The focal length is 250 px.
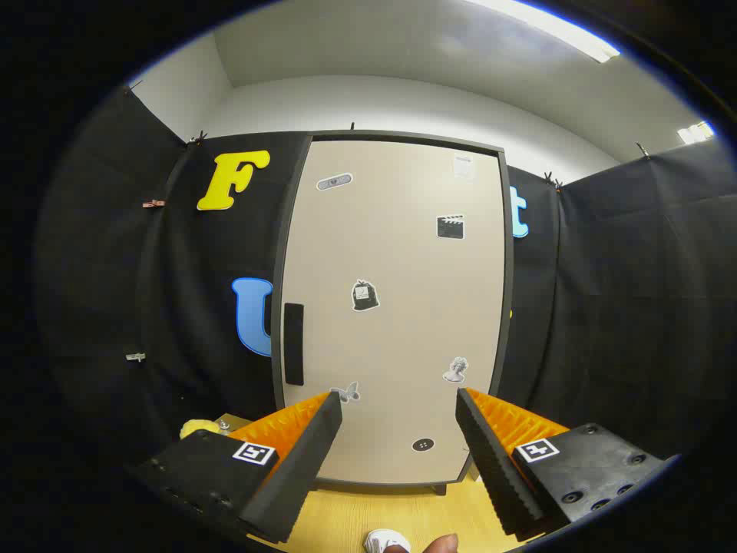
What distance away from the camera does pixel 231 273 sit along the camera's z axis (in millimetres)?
781

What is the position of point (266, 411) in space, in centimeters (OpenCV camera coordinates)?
(-38.9, 54.5, 73.2)

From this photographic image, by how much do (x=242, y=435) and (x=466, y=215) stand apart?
414 millimetres

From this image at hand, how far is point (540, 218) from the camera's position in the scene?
862mm

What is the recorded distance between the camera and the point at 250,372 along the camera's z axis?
74.2cm

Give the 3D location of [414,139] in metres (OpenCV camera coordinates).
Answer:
(0.078, -0.298, 0.404)

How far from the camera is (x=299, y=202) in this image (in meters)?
0.40

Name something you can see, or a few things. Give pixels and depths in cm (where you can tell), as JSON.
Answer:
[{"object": "dark vertical handle", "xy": [294, 343], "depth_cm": 37.0}, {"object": "pale wooden floor", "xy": [339, 522]}, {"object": "white shoe", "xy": [385, 541]}, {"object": "shoe cabinet", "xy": [393, 307], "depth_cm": 36.8}]

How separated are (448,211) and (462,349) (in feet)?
0.82

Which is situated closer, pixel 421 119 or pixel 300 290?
pixel 300 290

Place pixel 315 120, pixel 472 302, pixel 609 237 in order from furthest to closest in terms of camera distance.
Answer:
pixel 315 120 > pixel 609 237 > pixel 472 302

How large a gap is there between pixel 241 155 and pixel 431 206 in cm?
91.4

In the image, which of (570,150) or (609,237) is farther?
(570,150)

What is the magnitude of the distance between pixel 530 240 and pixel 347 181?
82.1 cm

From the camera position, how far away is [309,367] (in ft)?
1.21

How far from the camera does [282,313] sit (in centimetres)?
38.0

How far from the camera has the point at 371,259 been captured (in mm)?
378

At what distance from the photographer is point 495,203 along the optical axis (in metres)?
0.37
